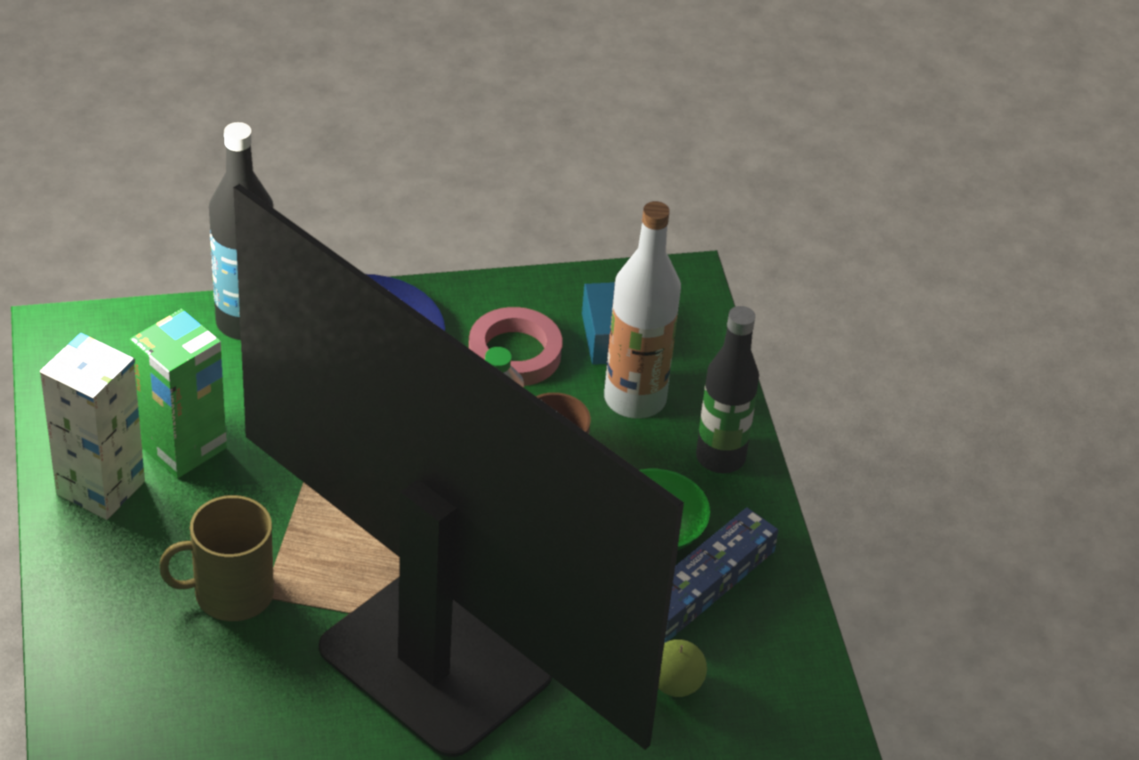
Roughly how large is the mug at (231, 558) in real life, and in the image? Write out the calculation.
Real span ~ 12.7 cm
Endpoints: (198, 603), (266, 512)
Span in pixels = sqrt((266 - 198)**2 + (603 - 512)**2) = 114 px
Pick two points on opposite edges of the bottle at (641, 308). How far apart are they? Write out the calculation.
Real span ~ 7.3 cm
Endpoints: (613, 305), (676, 313)
Span in pixels = sqrt((676 - 613)**2 + (313 - 305)**2) = 64 px
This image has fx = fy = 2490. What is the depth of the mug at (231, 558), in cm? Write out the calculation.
Distance from the camera = focal length * real span / span in pixels = 2490 * 12.7 / 114 = 277.4 cm
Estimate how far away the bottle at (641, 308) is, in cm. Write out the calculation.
Distance from the camera = focal length * real span / span in pixels = 2490 * 7.3 / 64 = 284.0 cm
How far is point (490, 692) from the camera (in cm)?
267.5
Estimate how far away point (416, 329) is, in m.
2.381
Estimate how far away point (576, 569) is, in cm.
239.9
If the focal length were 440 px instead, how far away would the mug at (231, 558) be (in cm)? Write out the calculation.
Distance from the camera = focal length * real span / span in pixels = 440 * 12.7 / 114 = 49.0 cm
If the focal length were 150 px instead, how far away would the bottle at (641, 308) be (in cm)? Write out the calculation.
Distance from the camera = focal length * real span / span in pixels = 150 * 7.3 / 64 = 17.1 cm
